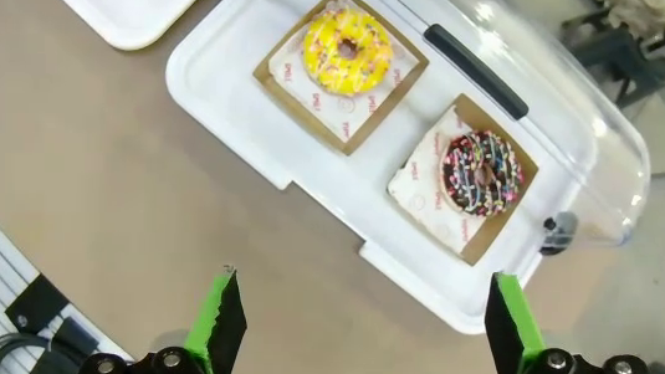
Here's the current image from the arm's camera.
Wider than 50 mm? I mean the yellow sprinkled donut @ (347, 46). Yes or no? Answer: Yes.
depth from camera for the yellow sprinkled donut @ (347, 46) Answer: The yellow sprinkled donut @ (347, 46) sits 468 mm from the camera.
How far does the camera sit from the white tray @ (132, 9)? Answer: From the lens, the white tray @ (132, 9) is about 441 mm away.
